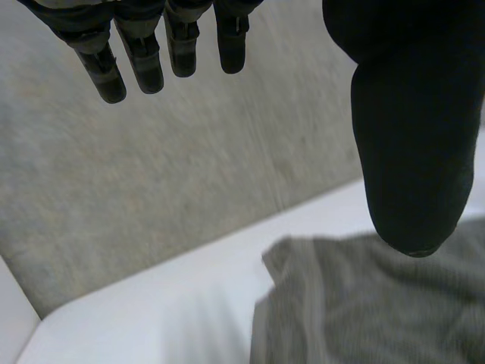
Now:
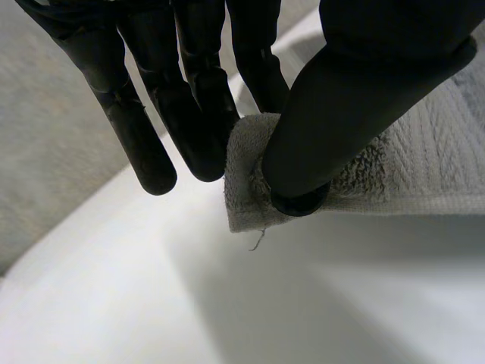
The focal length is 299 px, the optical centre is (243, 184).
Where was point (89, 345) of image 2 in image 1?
out of view
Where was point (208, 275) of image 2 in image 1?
out of view
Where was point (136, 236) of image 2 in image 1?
[145, 351]
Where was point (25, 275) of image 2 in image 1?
[57, 331]
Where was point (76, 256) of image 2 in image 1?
[98, 339]
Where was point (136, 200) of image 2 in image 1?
[158, 310]
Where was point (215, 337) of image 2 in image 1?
out of view
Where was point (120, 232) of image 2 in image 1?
[136, 337]
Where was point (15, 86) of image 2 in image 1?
[112, 187]
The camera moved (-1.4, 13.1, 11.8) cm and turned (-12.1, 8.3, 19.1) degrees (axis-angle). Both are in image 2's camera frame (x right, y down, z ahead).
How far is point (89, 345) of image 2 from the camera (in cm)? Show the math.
Match in image 1: out of view, so can't triangulate
Estimated depth ≈ 23.0 cm
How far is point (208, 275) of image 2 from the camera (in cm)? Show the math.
Match in image 1: out of view, so can't triangulate
Estimated depth ≈ 21.5 cm
